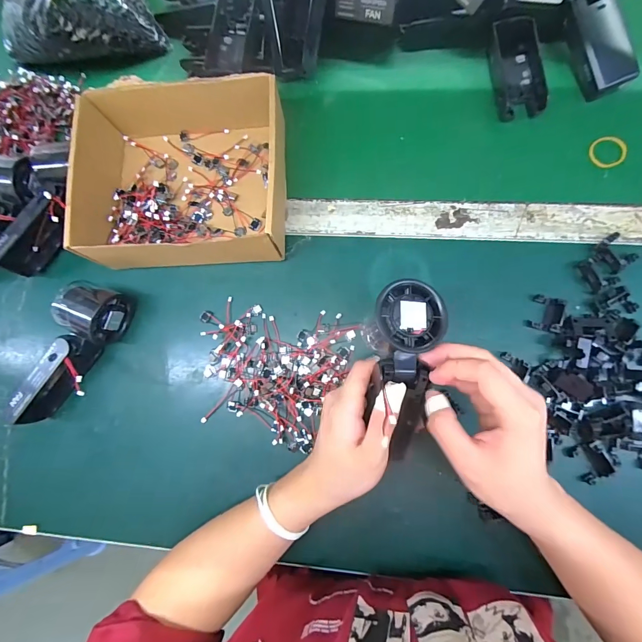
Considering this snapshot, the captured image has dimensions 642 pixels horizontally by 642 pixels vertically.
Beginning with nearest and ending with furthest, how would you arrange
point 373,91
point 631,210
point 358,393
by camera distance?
1. point 358,393
2. point 631,210
3. point 373,91

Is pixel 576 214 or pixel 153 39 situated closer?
pixel 576 214

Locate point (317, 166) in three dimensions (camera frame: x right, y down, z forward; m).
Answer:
(-0.004, -0.183, 0.426)

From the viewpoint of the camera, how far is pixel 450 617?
284 millimetres

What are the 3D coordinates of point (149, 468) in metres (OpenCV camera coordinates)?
(-0.193, 0.166, 0.406)

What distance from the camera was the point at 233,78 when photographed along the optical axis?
36.5 cm

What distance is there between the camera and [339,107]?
1.407ft

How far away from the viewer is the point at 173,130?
43.9cm

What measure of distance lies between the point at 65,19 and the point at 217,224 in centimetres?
28.3

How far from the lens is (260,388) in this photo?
15.26 inches

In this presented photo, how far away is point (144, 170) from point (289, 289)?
0.22 metres

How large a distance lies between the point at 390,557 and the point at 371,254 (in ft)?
1.04

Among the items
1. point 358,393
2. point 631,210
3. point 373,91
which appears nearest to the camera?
point 358,393

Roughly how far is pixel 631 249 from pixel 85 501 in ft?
2.14

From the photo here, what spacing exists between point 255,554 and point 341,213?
1.160 ft

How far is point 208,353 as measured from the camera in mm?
402

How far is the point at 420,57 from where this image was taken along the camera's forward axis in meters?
0.43

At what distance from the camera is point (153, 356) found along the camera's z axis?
1.357ft

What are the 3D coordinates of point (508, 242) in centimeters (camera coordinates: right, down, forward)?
(20.2, -8.4, 38.6)

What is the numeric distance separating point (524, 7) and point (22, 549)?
169.9 cm

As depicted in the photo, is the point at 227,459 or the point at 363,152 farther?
the point at 363,152

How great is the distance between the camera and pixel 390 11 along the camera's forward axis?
1.253 feet

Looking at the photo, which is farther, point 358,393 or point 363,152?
point 363,152
